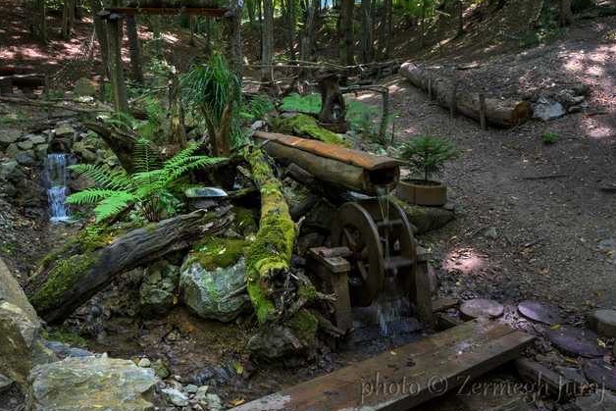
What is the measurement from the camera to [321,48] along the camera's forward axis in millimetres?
30886

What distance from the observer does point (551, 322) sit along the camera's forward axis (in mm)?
4570

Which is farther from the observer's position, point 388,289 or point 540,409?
point 388,289

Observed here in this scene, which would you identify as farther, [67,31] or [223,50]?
[67,31]

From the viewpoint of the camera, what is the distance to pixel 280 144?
256 inches

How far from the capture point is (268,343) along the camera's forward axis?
3734 millimetres

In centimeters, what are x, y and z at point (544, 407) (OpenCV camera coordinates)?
(203, 174, 359)

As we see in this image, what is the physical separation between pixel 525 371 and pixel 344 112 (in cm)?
635

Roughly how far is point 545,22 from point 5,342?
1818 cm

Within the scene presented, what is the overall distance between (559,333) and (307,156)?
3569mm

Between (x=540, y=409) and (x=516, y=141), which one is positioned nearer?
(x=540, y=409)

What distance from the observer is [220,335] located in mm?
4102

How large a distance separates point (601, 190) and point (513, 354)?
14.4 ft

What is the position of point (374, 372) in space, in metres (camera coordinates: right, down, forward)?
(0.58, 1.46, 3.60)

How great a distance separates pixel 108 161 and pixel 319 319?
5.42 metres

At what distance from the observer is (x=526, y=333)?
13.7 feet

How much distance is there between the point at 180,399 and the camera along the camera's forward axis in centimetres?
286

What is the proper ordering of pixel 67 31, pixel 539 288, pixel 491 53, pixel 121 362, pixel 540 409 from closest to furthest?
pixel 121 362 < pixel 540 409 < pixel 539 288 < pixel 491 53 < pixel 67 31

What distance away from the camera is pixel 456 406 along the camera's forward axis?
3641mm

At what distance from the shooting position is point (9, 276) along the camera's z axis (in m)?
3.26

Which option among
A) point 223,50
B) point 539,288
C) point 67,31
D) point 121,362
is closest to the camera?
point 121,362

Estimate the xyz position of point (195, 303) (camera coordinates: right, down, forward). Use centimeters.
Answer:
(-118, 103, 422)

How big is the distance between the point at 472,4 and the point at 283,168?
23526mm
